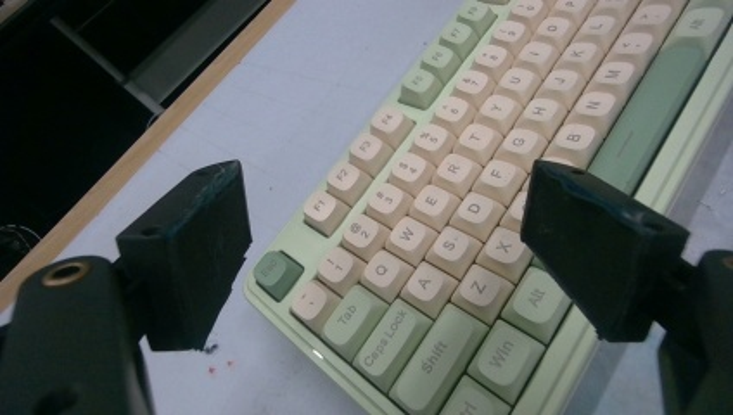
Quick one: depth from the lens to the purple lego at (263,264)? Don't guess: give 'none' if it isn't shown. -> none
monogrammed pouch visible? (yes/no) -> no
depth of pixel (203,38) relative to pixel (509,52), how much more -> 131.9 cm
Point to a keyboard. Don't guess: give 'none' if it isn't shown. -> (484,121)
